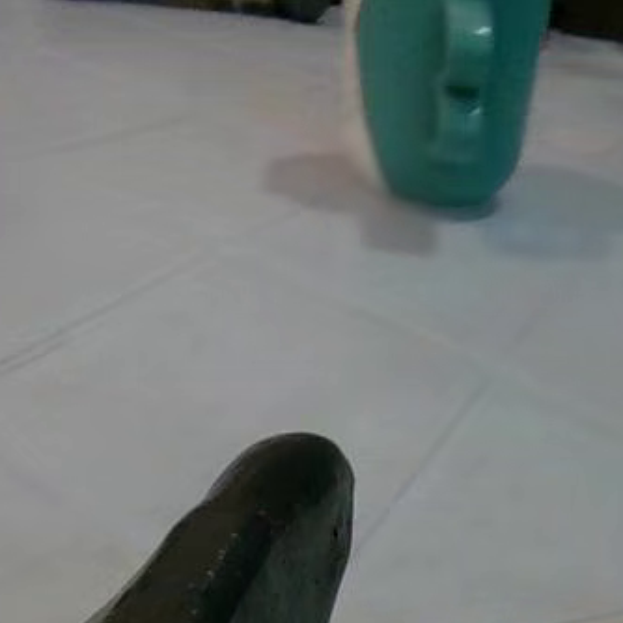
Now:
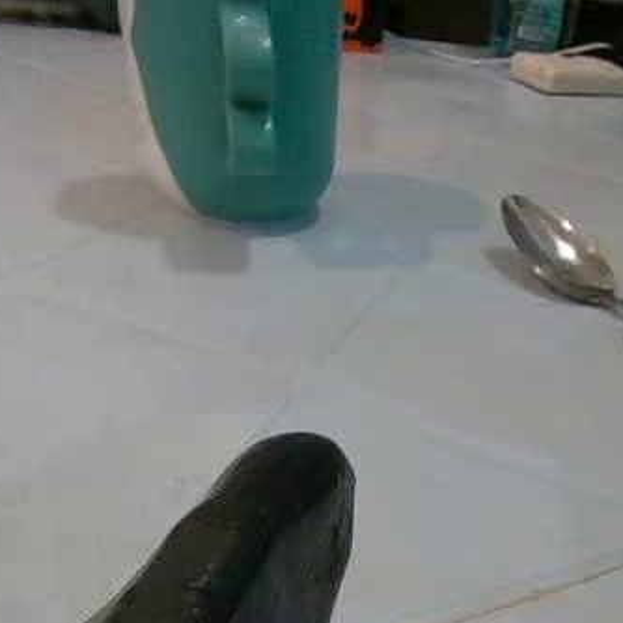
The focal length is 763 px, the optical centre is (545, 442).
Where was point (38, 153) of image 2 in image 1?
[246, 131]
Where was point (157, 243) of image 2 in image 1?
[354, 221]
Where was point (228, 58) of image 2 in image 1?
[451, 44]
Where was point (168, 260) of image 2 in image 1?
[365, 238]
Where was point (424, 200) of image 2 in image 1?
[598, 196]
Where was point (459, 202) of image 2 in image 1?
out of view
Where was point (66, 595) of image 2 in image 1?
hidden
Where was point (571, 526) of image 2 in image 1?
out of view
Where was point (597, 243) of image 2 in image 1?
out of view
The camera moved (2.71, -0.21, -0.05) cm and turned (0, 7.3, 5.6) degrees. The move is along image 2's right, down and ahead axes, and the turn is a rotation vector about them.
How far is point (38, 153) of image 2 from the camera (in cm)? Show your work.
Match in image 1: (246, 131)
Lens distortion: small
Corrected for the turn = (246, 131) rotated by (0, -7.3, -5.6) degrees = (96, 149)
Disparity in x = 96 - 38 = 58 px
Pixels from centre = 96 - 545 = -449 px
Depth = (focal length · move right - pixels from centre · move ahead) / disparity = (763 · 2.71 - (-449) · (-0.05)) / 58 = (2067.73 - 22.45) / 58 = 2045.28 / 58 = 35.3 cm
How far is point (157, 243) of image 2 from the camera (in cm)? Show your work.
Match in image 1: (354, 221)
Lens distortion: small
Corrected for the turn = (354, 221) rotated by (0, -7.3, -5.6) degrees = (225, 237)
Disparity in x = 225 - 157 = 68 px
Pixels from centre = 225 - 545 = -320 px
Depth = (focal length · move right - pixels from centre · move ahead) / disparity = (763 · 2.71 - (-320) · (-0.05)) / 68 = (2067.73 - 16) / 68 = 2051.73 / 68 = 30.2 cm
